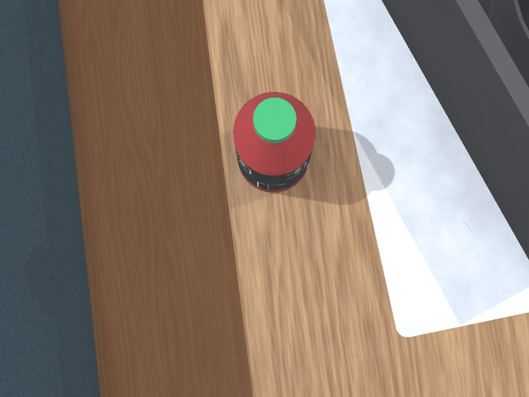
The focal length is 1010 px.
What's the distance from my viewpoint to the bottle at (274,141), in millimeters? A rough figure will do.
704 millimetres

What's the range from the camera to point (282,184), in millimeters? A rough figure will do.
808 millimetres

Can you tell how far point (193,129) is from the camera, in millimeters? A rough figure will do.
1606 millimetres

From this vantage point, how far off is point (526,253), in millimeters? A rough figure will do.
836 millimetres

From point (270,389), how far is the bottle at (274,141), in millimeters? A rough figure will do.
231 millimetres

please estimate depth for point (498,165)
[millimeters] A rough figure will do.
789 millimetres

